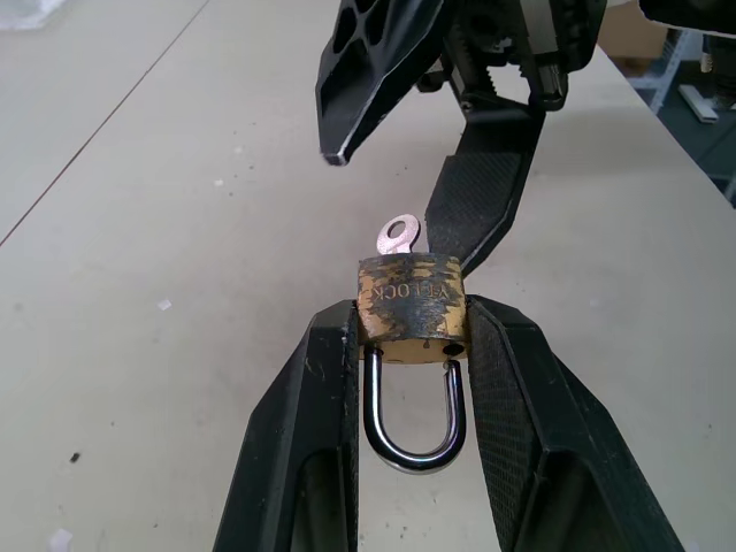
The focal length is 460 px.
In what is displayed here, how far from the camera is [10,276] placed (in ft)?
0.716

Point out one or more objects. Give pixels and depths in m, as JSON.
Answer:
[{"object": "key", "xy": [397, 237], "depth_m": 0.113}, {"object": "brass padlock", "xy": [411, 312], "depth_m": 0.094}]

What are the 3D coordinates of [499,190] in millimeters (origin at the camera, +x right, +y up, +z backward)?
(41, 27, -142)

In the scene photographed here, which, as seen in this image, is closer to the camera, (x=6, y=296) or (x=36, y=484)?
(x=36, y=484)

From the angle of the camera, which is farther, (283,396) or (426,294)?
(426,294)

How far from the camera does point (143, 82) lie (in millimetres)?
355

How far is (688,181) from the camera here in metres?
0.257

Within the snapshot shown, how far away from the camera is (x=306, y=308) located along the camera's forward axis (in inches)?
7.90

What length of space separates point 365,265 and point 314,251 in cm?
12.4

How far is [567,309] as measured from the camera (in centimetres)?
19.5

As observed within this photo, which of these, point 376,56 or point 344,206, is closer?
point 376,56

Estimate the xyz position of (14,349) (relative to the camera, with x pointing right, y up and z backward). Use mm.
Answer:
(-150, -30, -189)

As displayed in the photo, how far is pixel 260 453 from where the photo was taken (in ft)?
0.204

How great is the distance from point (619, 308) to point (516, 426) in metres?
0.155

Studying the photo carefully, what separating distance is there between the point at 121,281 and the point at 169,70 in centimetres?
23.5

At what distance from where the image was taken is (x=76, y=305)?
0.205 metres

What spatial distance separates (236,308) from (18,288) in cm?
10.8

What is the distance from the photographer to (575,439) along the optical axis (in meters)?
0.060
